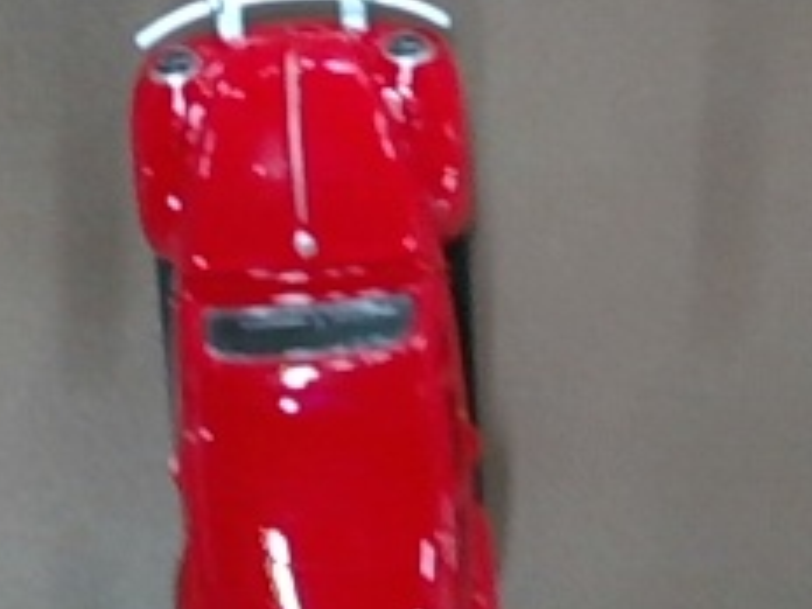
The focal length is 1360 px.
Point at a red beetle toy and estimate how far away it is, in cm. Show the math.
Location: (313, 425)
Edge pixels: (172, 397), (465, 373)
Size in the image = √((465 - 172)² + (397 - 373)²) = 294 px
True size ≈ 3.8 cm
Distance from the camera = focal length · true size / size in the image = 1360 · 3.8 / 294 = 17.6 cm
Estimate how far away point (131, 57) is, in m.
0.198
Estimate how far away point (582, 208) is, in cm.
20.4
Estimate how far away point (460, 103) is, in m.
0.183
